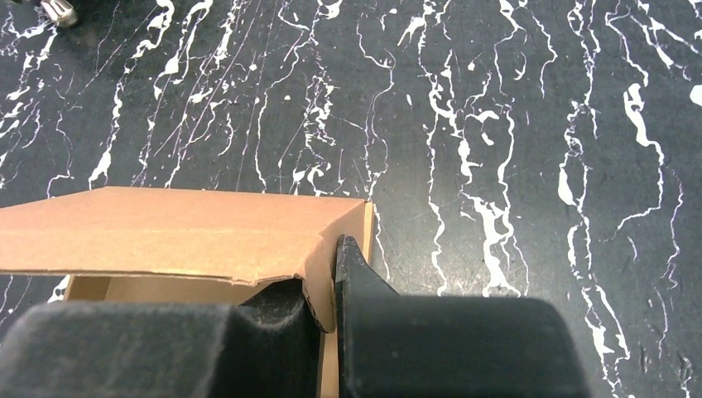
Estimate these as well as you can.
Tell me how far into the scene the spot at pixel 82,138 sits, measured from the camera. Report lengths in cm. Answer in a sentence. The spot at pixel 82,138 sits about 31.7 centimetres away.
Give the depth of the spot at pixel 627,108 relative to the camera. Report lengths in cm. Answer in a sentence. I'd say 26.8 centimetres.
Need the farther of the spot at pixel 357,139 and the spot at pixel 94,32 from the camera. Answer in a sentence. The more distant is the spot at pixel 94,32.
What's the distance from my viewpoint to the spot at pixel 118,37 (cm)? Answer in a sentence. It's roughly 35.3 centimetres from the lens.
